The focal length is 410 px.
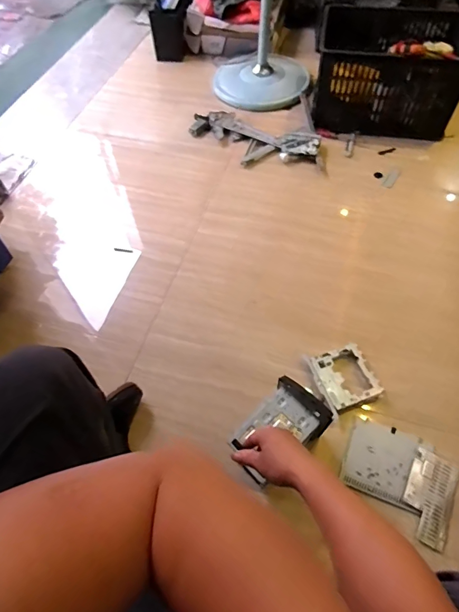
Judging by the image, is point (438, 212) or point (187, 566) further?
point (438, 212)

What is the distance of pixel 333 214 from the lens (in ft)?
4.521

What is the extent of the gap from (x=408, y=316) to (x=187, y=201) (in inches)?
30.43

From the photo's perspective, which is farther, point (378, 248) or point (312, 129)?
point (312, 129)

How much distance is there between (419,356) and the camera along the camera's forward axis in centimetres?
102.9

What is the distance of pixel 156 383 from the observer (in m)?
1.035

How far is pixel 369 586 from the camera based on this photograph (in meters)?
0.392

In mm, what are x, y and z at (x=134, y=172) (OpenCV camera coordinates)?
(-324, -457, 1397)

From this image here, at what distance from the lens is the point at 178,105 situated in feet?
6.307

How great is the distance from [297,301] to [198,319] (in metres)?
0.296

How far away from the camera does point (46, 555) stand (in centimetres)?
20.8

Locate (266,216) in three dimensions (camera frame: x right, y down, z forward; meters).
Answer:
(0.125, -0.307, 1.394)

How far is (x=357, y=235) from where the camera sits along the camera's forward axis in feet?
4.361

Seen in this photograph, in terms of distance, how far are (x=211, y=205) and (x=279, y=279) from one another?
1.179 ft

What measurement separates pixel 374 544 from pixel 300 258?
3.157 feet

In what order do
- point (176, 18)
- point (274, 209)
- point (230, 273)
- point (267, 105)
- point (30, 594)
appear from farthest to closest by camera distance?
point (176, 18)
point (267, 105)
point (274, 209)
point (230, 273)
point (30, 594)

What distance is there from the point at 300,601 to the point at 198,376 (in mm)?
853

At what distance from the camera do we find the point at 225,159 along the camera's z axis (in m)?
1.499

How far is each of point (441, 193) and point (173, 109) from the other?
1.248m

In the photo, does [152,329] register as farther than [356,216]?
No

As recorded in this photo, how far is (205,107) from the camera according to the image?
1.913 m

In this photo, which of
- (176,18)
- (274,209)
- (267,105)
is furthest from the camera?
(176,18)

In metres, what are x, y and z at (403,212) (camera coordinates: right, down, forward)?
(0.574, -0.307, 1.346)
